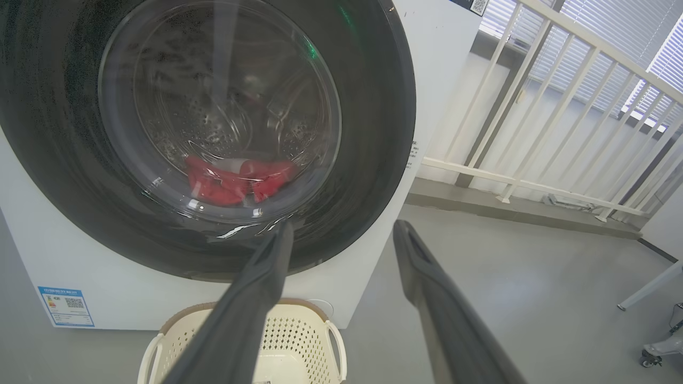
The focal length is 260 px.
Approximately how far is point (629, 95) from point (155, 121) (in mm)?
2039

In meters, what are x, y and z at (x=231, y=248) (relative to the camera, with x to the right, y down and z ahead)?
(-0.169, 0.098, 0.402)

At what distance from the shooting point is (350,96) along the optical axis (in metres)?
0.330

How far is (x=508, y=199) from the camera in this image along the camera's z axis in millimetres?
1603

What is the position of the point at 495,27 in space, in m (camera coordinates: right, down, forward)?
(0.705, -0.723, 1.158)

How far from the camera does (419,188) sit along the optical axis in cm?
144.5

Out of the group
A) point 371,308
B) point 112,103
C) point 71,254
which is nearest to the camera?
point 112,103

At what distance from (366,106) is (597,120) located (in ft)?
5.899

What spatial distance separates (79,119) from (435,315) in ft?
1.378

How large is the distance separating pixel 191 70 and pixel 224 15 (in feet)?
0.311

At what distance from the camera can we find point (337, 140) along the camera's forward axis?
0.367m

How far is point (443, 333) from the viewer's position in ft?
0.205

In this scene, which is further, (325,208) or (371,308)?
(371,308)

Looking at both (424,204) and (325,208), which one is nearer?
(325,208)

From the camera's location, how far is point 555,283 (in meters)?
1.067

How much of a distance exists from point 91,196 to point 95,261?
0.485 feet

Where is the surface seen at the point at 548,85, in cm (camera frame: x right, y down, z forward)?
(102.8, -49.8, 125.4)

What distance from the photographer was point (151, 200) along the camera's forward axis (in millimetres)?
367

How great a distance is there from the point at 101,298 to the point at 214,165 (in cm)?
31.0

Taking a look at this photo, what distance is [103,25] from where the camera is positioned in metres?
0.259

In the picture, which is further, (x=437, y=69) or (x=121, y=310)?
(x=121, y=310)

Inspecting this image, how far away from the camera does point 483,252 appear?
115.0 cm

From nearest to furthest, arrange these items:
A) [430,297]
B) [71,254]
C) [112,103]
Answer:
[430,297] → [112,103] → [71,254]
